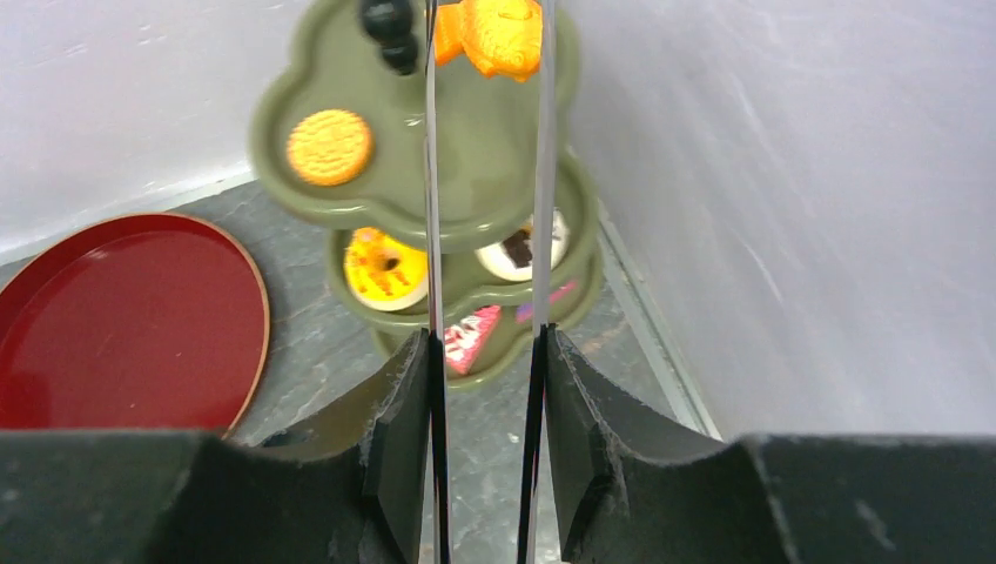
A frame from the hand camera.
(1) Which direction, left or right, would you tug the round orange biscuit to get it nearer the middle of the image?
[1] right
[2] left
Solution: 1
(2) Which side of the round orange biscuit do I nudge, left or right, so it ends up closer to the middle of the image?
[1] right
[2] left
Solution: 2
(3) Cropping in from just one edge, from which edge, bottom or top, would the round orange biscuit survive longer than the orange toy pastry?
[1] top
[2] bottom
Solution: 1
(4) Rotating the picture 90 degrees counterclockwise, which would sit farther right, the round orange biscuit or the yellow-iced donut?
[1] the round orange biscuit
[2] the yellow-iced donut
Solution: 2
